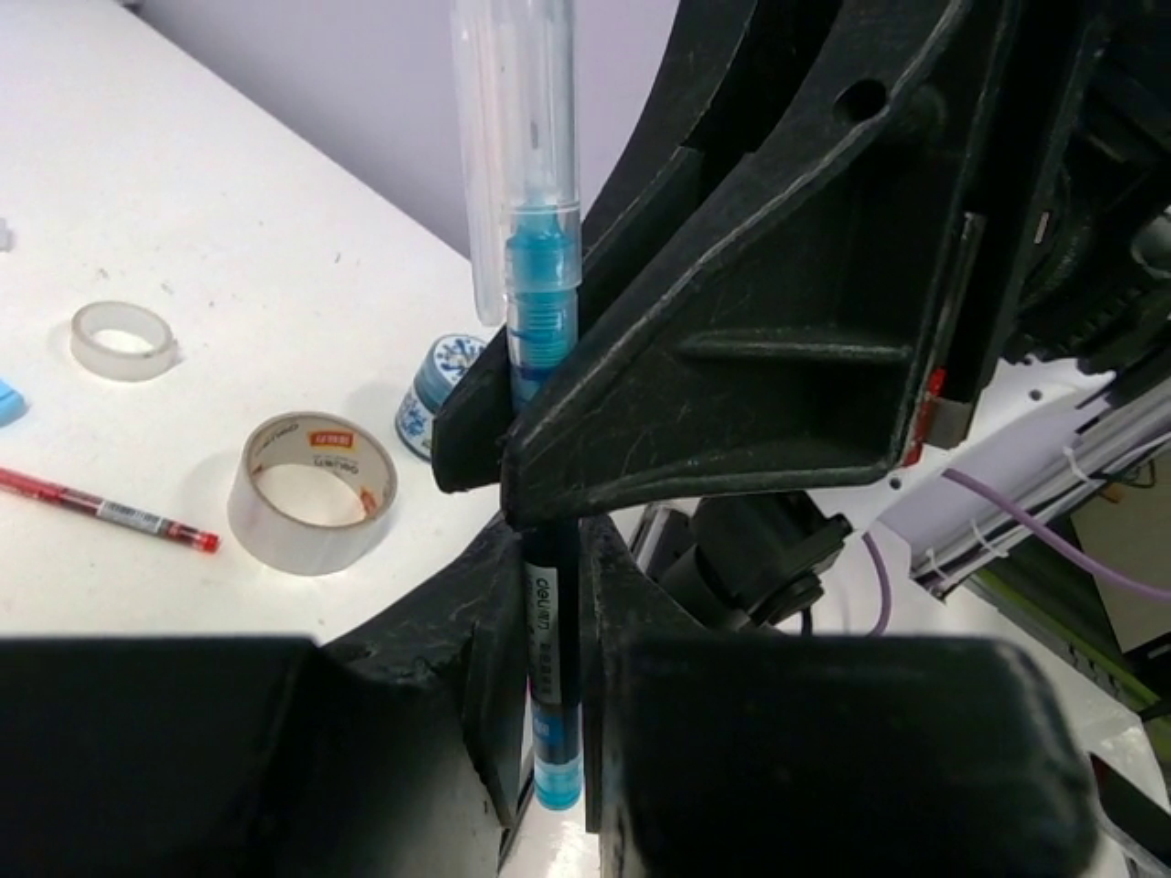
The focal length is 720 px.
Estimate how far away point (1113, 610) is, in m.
3.071
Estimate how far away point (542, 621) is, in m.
0.123
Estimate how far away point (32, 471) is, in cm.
36.4
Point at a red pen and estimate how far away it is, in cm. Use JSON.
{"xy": [26, 485], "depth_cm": 35.3}
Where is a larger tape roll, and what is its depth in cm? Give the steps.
Location: (319, 439)
Edge pixels: (290, 570), (336, 420)
Size in pixels = √((336 - 290)² + (570 - 420)²) = 157 px
True size ≈ 9.3 cm
Depth = focal length × true size / size in pixels = 720 × 9.3 / 157 = 42.6 cm
